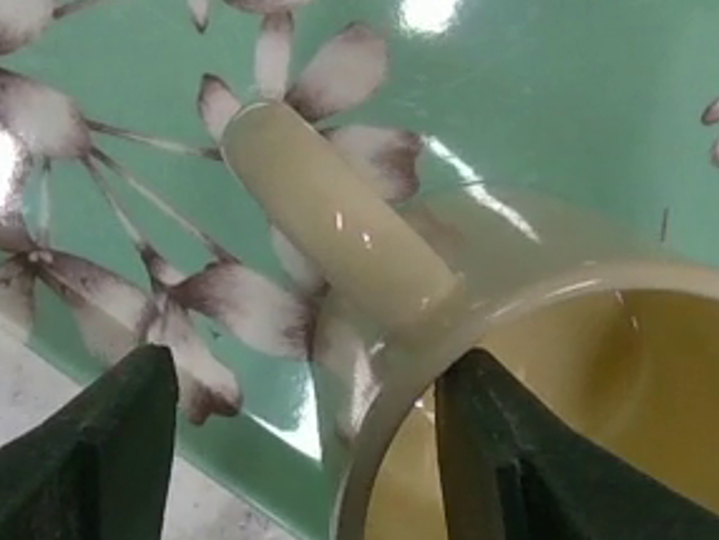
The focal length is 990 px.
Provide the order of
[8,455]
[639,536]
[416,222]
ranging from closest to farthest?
[639,536], [8,455], [416,222]

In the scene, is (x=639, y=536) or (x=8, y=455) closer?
(x=639, y=536)

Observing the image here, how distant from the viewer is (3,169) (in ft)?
0.696

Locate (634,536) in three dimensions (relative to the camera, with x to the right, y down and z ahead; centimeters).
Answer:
(2.1, 2.1, 7.7)

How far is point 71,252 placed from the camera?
0.217 meters

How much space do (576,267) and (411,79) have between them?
94 mm

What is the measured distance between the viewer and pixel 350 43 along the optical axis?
0.213 meters

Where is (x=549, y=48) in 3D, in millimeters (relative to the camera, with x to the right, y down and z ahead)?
(42, -49, 218)

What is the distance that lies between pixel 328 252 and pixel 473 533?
4.5cm

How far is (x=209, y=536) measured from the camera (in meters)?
0.239

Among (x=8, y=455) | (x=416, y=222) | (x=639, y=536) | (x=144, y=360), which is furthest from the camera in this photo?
(x=416, y=222)

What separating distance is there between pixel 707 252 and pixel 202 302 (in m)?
0.118

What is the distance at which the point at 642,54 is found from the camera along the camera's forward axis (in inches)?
8.67

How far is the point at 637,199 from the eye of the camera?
227mm

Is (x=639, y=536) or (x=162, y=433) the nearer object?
(x=639, y=536)

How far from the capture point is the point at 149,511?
0.425 feet

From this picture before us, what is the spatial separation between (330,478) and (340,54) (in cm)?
9.6

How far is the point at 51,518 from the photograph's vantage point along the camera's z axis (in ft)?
0.285

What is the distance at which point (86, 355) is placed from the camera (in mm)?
210

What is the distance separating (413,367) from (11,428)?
13.4cm

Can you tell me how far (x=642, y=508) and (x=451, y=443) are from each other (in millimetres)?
50

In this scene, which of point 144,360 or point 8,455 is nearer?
point 8,455

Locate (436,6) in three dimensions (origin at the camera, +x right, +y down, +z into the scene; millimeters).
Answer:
(17, -57, 213)
